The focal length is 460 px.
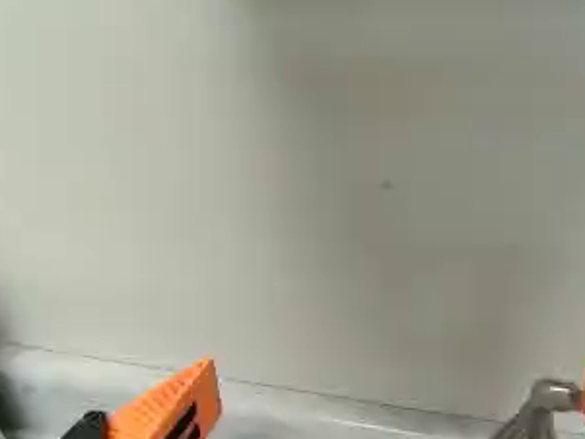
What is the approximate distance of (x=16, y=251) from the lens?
48.6 cm

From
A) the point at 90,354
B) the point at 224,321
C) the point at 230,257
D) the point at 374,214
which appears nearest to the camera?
the point at 374,214

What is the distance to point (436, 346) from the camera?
0.346 meters

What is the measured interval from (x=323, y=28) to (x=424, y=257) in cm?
15.9

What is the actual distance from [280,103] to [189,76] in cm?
6.4

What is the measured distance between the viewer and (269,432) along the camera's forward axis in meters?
0.426

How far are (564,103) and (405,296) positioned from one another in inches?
6.74

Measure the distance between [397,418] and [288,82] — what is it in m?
0.281

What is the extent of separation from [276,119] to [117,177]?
0.148 m

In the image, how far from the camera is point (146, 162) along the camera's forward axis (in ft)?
1.249

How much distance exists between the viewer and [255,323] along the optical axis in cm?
41.2

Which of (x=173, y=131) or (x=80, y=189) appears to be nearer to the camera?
(x=173, y=131)

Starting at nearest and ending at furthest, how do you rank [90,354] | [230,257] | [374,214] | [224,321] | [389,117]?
1. [389,117]
2. [374,214]
3. [230,257]
4. [224,321]
5. [90,354]

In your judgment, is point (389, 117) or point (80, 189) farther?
point (80, 189)

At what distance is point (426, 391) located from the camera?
1.215 feet

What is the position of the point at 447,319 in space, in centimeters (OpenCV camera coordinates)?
(11.6, 7.6, 33.2)

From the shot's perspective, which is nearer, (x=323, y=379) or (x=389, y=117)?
(x=389, y=117)

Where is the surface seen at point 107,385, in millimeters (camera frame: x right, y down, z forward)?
(-176, 164, 491)

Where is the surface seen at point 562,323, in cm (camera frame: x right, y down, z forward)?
(19.0, 7.3, 29.5)

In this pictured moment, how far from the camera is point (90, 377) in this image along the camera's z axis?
0.502 m

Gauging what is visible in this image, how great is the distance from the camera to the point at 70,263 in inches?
18.33

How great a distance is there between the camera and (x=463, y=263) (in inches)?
12.11

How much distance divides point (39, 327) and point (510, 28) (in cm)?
51.3
